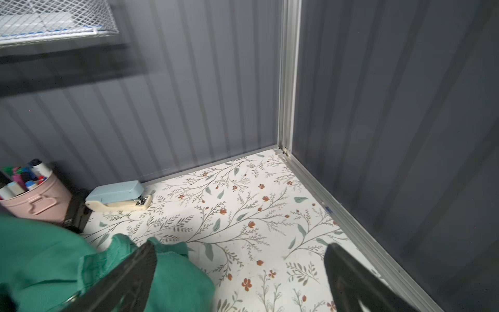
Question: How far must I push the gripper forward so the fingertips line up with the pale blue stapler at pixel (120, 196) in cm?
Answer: 26.5 cm.

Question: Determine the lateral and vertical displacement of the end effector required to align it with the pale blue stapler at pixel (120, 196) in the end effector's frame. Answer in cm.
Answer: Left: 29.2 cm and down: 18.5 cm.

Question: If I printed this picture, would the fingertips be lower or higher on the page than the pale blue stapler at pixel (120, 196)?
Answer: Lower.

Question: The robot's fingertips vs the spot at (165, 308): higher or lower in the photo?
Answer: Higher.

